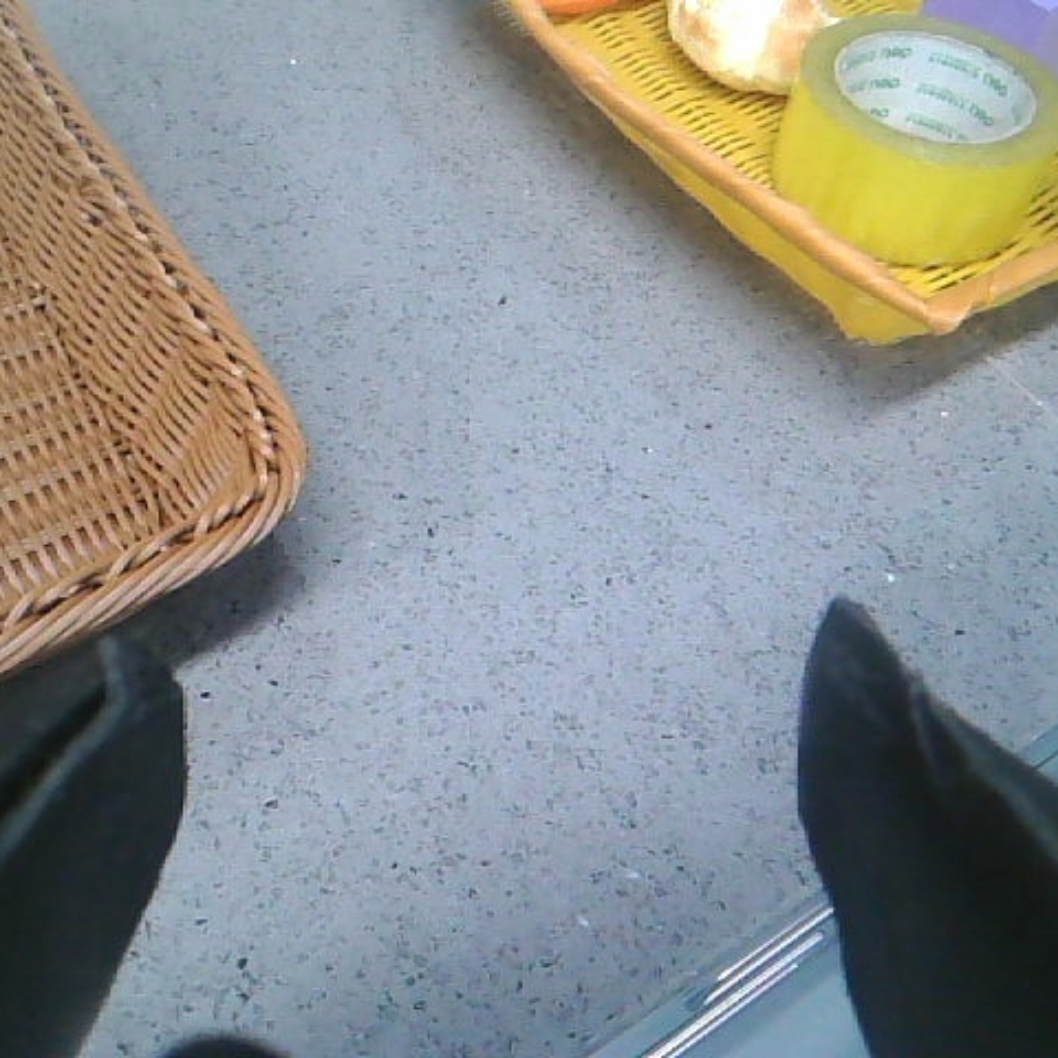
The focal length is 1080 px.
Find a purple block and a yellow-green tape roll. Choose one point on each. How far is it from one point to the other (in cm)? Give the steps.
Purple block: pixel (1054, 45), depth: about 49.5 cm
Yellow-green tape roll: pixel (922, 177), depth: about 41.7 cm
Difference in the image plane: about 12.0 cm
Depth difference = 49.5 - 41.7 = 7.8 cm
Distance = sqrt(difference in the image plane^2 + depth difference^2) = sqrt(12.0^2 + 7.8^2) = 14.3 cm
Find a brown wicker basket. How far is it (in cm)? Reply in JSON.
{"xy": [56, 430], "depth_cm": 36.1}
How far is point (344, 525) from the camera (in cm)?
36.3
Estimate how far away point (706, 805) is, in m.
0.31
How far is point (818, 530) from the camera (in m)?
0.38
